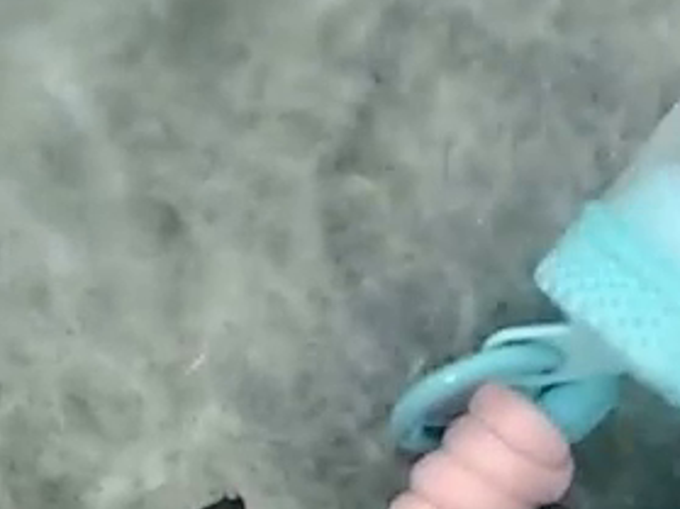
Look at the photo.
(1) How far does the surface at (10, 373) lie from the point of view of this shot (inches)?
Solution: About 5.1 in
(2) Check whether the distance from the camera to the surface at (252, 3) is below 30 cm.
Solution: Yes
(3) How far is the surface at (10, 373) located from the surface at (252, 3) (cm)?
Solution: About 5.1 cm
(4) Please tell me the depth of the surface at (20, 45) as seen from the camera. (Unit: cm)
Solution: About 11.9 cm
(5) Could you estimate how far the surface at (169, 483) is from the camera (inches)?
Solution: About 5.2 in
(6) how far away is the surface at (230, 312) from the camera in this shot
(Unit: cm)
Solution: About 12.7 cm
